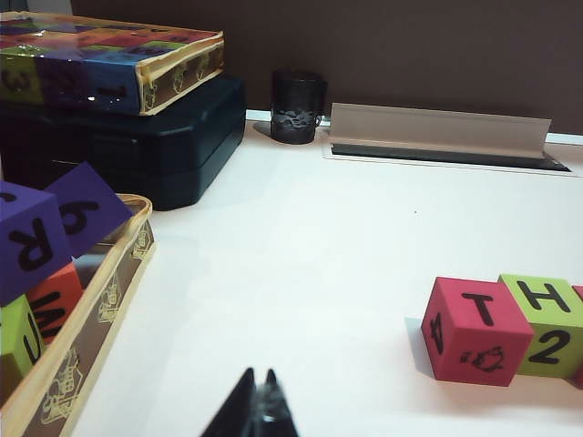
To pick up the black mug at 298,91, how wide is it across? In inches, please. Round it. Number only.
3
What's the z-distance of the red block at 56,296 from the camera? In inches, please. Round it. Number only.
11
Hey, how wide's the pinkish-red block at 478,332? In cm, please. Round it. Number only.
8
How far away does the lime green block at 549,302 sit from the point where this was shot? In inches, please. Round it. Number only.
11
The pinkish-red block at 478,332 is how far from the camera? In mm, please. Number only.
260
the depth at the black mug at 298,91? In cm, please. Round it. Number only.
62
